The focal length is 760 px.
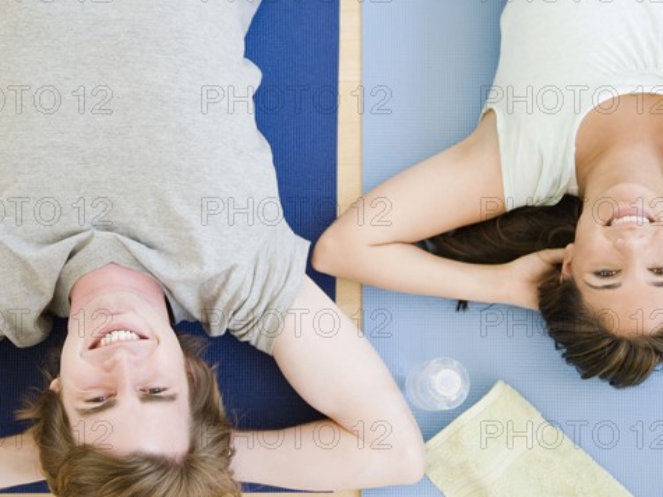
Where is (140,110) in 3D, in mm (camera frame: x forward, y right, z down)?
(1122, -282, -203)

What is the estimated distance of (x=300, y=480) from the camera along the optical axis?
4.25ft

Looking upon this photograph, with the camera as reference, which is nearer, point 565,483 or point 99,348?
point 99,348

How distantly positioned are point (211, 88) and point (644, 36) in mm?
728

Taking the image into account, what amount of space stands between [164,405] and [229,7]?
0.63 metres

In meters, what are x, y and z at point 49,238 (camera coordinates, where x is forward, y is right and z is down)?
(1.14, -0.42, -0.02)

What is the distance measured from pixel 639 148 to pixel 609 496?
63cm

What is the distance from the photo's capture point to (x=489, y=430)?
4.59ft

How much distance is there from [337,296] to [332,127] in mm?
322

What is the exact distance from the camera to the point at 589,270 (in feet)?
3.81

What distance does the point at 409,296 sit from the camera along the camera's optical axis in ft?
4.69

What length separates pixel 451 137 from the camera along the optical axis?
145 centimetres

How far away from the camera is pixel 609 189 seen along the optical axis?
46.9 inches

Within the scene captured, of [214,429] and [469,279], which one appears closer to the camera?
[214,429]

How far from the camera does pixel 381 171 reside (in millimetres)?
1447

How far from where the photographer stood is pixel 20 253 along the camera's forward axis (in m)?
1.11

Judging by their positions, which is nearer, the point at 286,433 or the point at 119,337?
the point at 119,337

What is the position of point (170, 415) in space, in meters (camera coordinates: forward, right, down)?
(1.05, -0.22, 0.23)

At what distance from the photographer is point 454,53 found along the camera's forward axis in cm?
146

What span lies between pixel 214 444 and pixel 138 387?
0.56 feet

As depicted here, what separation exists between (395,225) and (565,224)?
1.09ft
